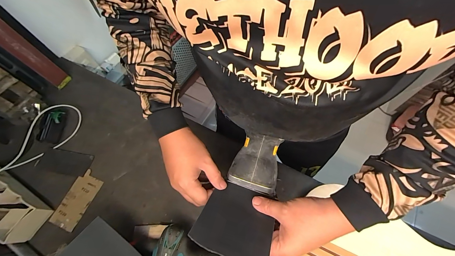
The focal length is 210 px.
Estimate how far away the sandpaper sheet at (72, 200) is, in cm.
53.8
